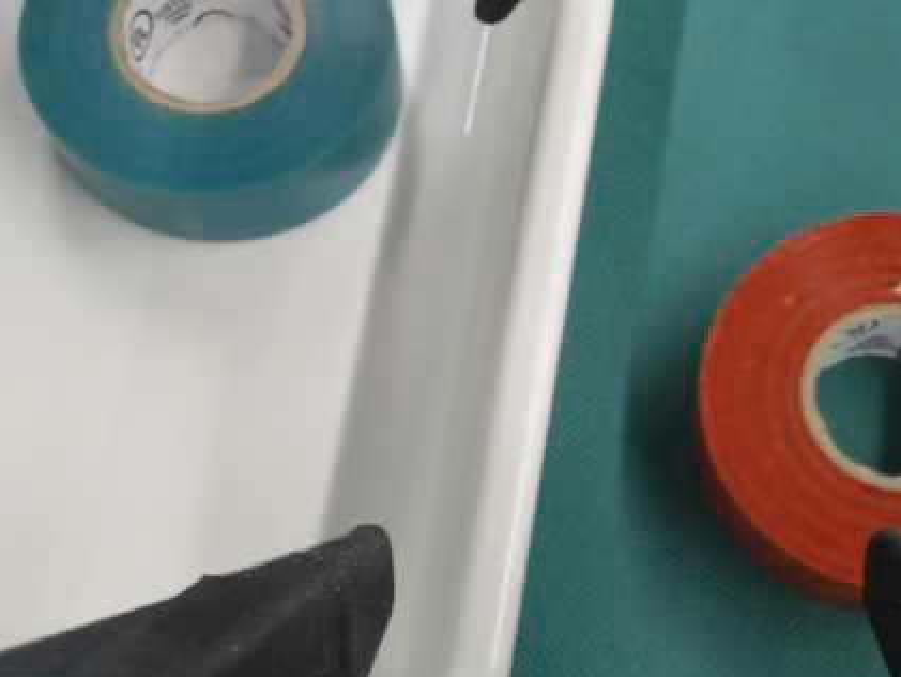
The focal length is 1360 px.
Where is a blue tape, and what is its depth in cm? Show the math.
Pixel: (240, 172)
Opposite edges: (43, 119), (394, 119)
Span in the image = 394 - 43 = 351 px
Actual span ≈ 6.6 cm
Depth = focal length * actual span / span in the image = 1360 * 6.6 / 351 = 25.6 cm
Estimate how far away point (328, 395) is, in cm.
26.2
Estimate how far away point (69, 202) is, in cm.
27.1
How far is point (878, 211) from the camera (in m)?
0.279
